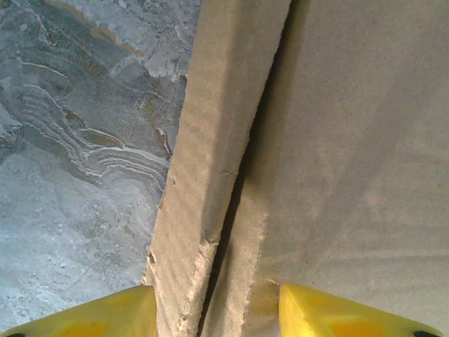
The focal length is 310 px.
Prompt: how far do I still have to push forward to be even with the cardboard at x=228, y=90
In inches, please.
Response: 1.0

Prompt: Lining up with the cardboard at x=228, y=90 — what's the left/right and up/down move for the gripper (inches)? Count right and down as positive.
Response: (0.1, -2.2)

